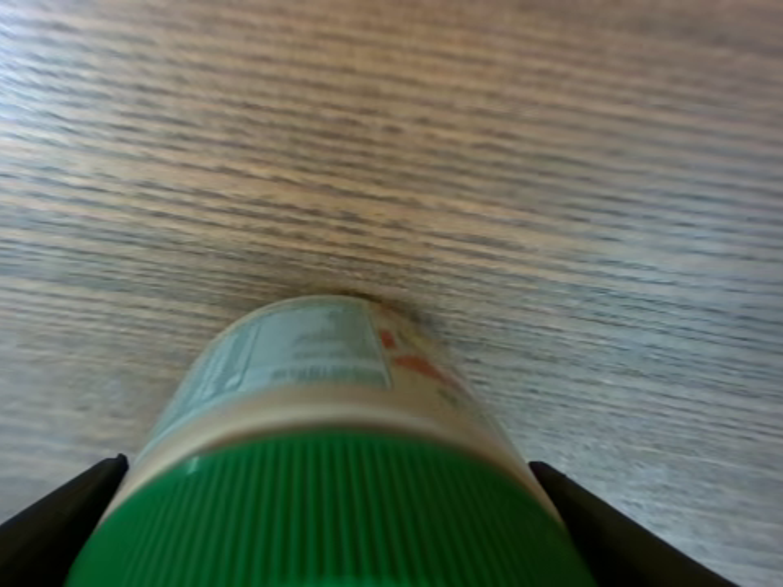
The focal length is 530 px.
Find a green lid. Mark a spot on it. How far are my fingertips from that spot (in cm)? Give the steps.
Where the fingertips would meet: at (323, 486), depth ~ 9.5 cm
Green lid: at (323, 507), depth ~ 5.1 cm
Ahead = object depth - fingertip depth = 5.1 - 9.5 = -4.4 cm
Right of the fingertips ~ 0.0 cm
Down from the fingertips ~ -1.4 cm
Distance = sqrt(ahead**2 + right**2 + down**2) = sqrt((-4.4)**2 + 0.0**2 + (-1.4)**2) = 4.6 cm
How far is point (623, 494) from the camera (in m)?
0.133
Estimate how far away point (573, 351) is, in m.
0.123
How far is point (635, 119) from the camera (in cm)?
11.1
